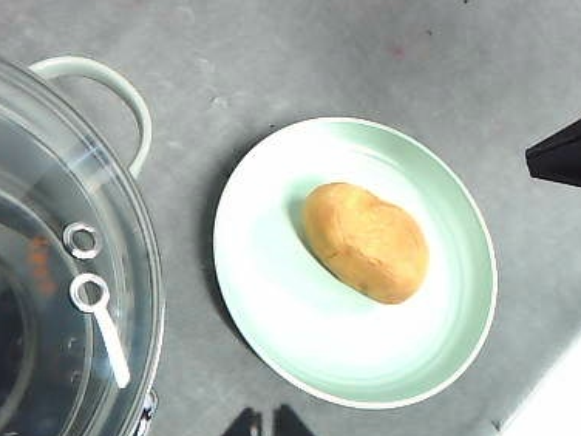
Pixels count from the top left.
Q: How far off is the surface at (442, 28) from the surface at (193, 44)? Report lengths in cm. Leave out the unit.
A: 21.4
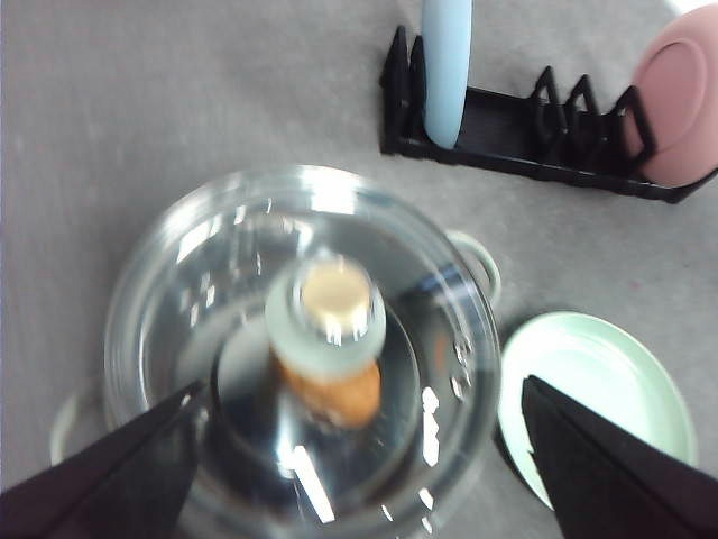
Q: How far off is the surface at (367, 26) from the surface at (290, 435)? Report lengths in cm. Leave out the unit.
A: 54.9
